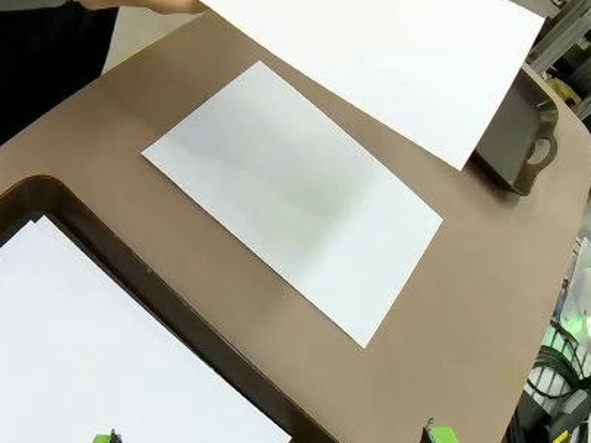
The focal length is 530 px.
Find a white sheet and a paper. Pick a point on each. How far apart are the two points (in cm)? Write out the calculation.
White sheet: at (41, 358), depth ≈ 40.2 cm
Paper: at (258, 157), depth ≈ 55.1 cm
Offset in the image plane ≈ 26.2 cm
Depth offset = 55.1 - 40.2 = 14.9 cm
Straight-line distance = √(offset in the image plane² + depth offset²) = √(26.2² + 14.9²) = 30.1 cm
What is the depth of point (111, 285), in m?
0.443
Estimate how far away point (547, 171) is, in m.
0.740
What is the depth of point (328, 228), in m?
0.551
